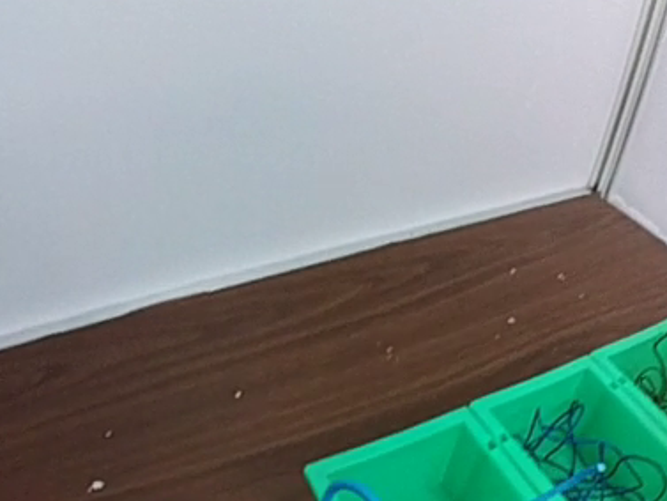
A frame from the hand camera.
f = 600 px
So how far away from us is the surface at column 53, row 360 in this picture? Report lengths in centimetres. I'd estimate 48.8 centimetres.
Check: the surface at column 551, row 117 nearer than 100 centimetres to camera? Yes.
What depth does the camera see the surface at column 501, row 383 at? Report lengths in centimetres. The depth is 50.7 centimetres.
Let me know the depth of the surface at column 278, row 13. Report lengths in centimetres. 49.5 centimetres.
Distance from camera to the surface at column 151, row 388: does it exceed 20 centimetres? Yes.
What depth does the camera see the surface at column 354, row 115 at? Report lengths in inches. Its depth is about 23.3 inches.
